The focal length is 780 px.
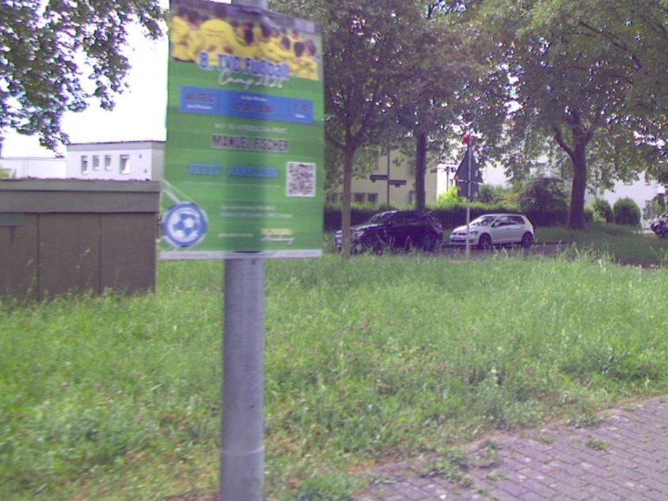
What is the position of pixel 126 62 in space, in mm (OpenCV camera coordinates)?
(-6956, -6192, 27411)

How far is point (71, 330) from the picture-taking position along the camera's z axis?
6.80m

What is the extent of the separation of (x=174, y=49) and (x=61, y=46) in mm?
23486

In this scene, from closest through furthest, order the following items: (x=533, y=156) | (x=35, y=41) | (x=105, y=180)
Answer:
(x=35, y=41)
(x=533, y=156)
(x=105, y=180)

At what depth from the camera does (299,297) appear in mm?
8755

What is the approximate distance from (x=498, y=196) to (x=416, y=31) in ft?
151

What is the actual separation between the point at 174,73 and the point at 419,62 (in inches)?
420

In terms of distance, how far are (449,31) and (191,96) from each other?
1039 centimetres

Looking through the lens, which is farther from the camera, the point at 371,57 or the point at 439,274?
the point at 371,57

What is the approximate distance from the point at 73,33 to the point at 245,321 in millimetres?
20585

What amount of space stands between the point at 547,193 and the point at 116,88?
31102 mm

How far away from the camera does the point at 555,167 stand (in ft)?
194

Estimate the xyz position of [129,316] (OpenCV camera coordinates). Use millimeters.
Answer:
(-1865, 583, 7654)

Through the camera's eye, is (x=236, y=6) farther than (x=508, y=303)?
No

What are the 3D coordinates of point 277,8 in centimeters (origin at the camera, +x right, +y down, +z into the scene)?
(-23, -98, 330)

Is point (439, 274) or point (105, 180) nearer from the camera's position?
point (439, 274)

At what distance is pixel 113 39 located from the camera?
2512 cm

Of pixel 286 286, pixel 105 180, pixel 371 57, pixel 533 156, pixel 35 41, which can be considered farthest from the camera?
pixel 105 180

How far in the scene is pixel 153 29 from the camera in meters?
24.5

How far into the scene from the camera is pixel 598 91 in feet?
83.5

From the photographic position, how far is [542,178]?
4924cm

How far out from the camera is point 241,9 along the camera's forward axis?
3198 mm

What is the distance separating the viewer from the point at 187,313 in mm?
7785
